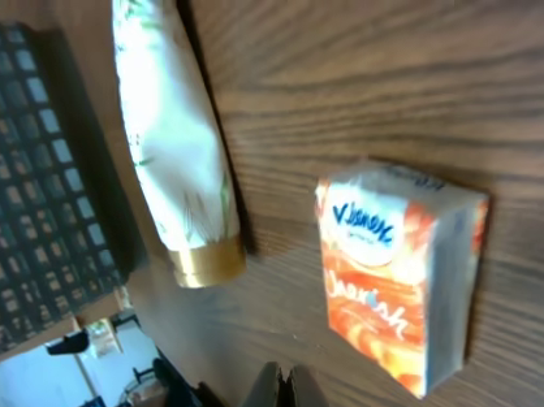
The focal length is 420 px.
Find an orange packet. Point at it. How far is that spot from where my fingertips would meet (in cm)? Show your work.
Where the fingertips would meet: pixel (282, 387), depth: about 9.5 cm
Orange packet: pixel (401, 220), depth: about 12.5 cm
Forward = object depth - fingertip depth = 12.5 - 9.5 = 3.0 cm
Right of the fingertips: about 3.5 cm
Down from the fingertips: about -3.8 cm
Distance = sqrt(forward^2 + right^2 + down^2) = sqrt(3.0^2 + 3.5^2 + (-3.8)^2) = 6.0 cm
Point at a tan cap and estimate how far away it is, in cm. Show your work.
Pixel: (211, 264)
Opposite edges: (175, 272), (243, 256)
Size in pixels = sqrt((243 - 175)^2 + (272 - 256)^2) = 70 px
True size: about 4.4 cm
Distance = focal length * true size / size in pixels = 420 * 4.4 / 70 = 26.4 cm
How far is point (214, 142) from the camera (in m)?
0.252
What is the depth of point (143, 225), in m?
0.512
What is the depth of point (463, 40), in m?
0.117
